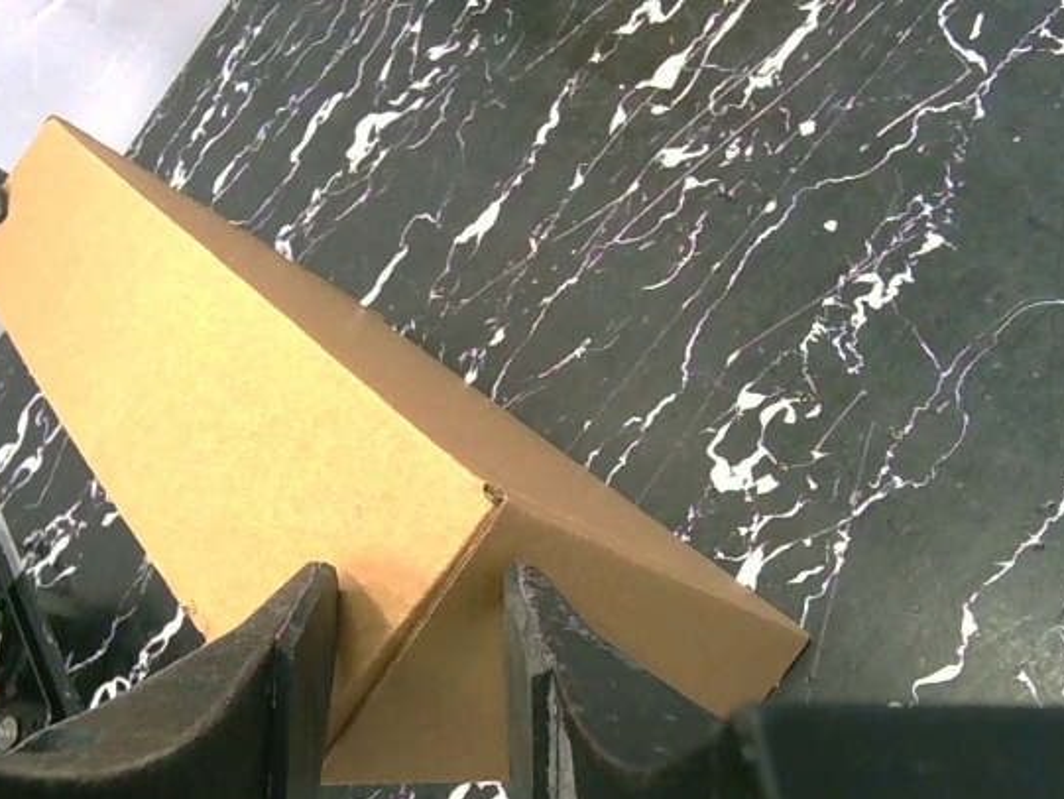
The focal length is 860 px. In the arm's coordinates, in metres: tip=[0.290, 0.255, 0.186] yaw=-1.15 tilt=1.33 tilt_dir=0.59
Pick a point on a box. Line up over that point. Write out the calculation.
Box: at (292, 443)
Spot straight below the gripper: (419, 582)
Error right in the image: about -0.029 m
Error up in the image: about 0.034 m
Image right, in the arm's axes = (cos(yaw), sin(yaw)) = (cos(-1.15), sin(-1.15)) = (0.408, -0.913)
Image up, in the arm's axes = (-sin(yaw), cos(yaw)) = (0.913, 0.408)
Move = error right * image right + error up * image up = -0.029 * (0.408, -0.913) + 0.034 * (0.913, 0.408) = (0.019, 0.040) m
New position = tip + move = (0.290, 0.255) + (0.019, 0.040) = (0.309, 0.295) m
Length of the move = sqrt(0.019^2 + 0.040^2) = 0.044 m
Lined up before the move (within 0.02 m)? 0.044 >= 0.02, so no
